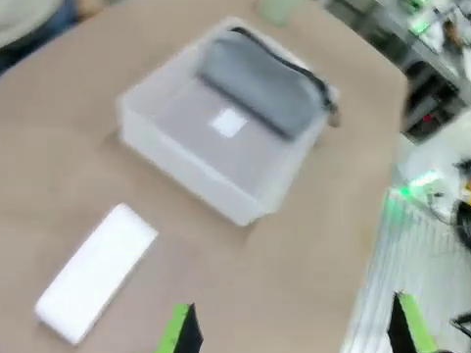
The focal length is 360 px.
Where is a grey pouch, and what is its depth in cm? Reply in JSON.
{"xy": [282, 93], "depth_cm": 50.4}
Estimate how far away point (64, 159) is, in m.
0.374
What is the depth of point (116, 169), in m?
0.403
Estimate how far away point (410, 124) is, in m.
1.765
